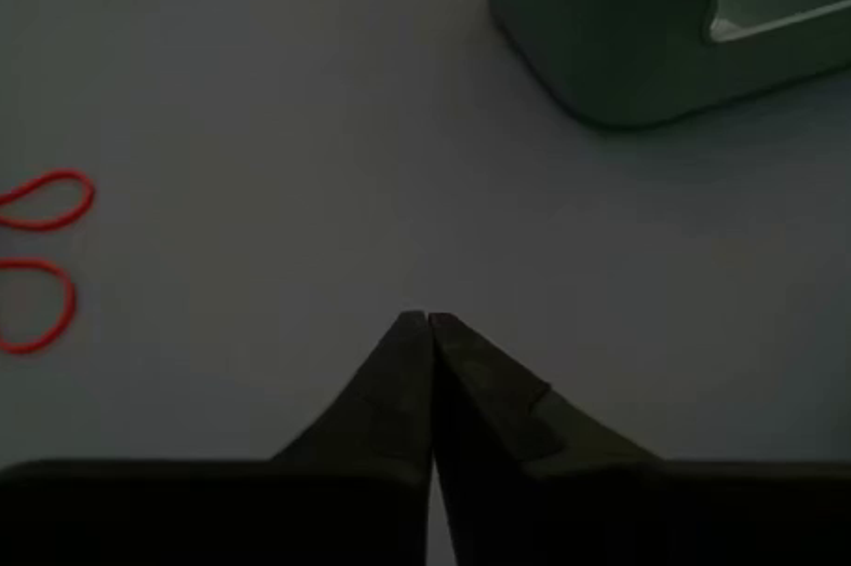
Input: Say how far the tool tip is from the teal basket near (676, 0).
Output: 138 mm
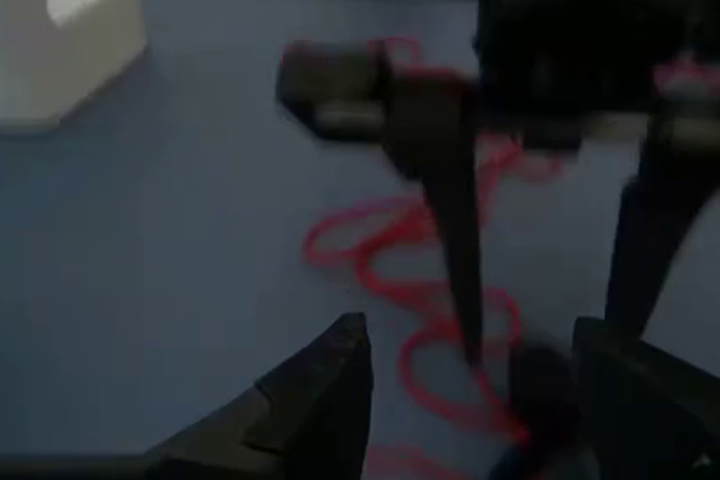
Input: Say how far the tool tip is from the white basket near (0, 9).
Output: 303 mm
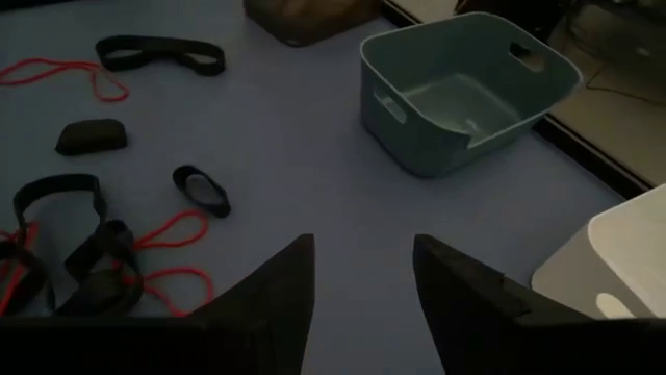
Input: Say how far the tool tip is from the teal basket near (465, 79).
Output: 391 mm
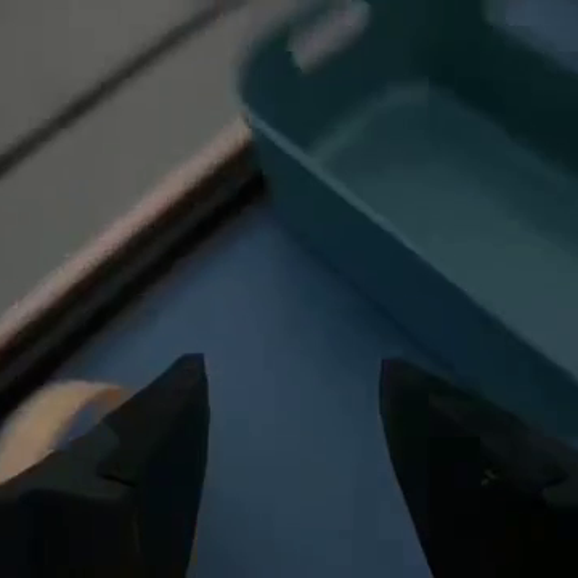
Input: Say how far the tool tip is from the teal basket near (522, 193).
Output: 201 mm
